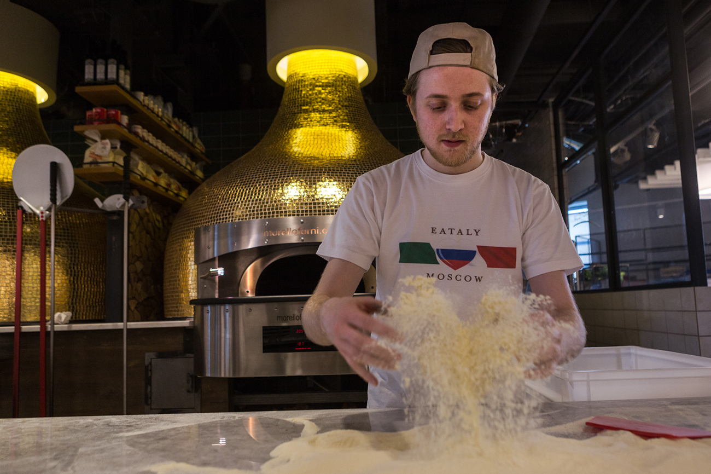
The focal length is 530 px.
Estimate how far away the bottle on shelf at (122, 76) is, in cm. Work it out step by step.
Opposite edges: (123, 64), (123, 87)
Actual span ≈ 11.0 cm
Apparent span = 87 - 64 = 23 px
Distance = focal length × actual span / apparent span = 530 × 11.0 / 23 = 253.5 cm
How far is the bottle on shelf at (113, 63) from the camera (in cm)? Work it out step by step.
Opposite edges: (112, 39), (112, 82)
Actual span ≈ 20.5 cm
Apparent span = 82 - 39 = 43 px
Distance = focal length × actual span / apparent span = 530 × 20.5 / 43 = 252.7 cm
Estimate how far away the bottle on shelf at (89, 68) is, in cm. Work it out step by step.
Opposite edges: (89, 58), (89, 82)
Actual span ≈ 11.6 cm
Apparent span = 82 - 58 = 24 px
Distance = focal length × actual span / apparent span = 530 × 11.6 / 24 = 256.2 cm
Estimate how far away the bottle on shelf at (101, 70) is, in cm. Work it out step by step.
Opposite edges: (100, 58), (100, 82)
Actual span ≈ 11.5 cm
Apparent span = 82 - 58 = 24 px
Distance = focal length × actual span / apparent span = 530 × 11.5 / 24 = 254.0 cm
